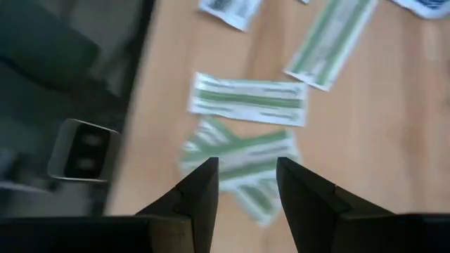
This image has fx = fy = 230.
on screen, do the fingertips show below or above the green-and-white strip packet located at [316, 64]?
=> Below.
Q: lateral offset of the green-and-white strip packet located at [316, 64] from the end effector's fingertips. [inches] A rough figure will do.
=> 2 in right.
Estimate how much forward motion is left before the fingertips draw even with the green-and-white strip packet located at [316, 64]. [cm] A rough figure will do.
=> 8 cm.
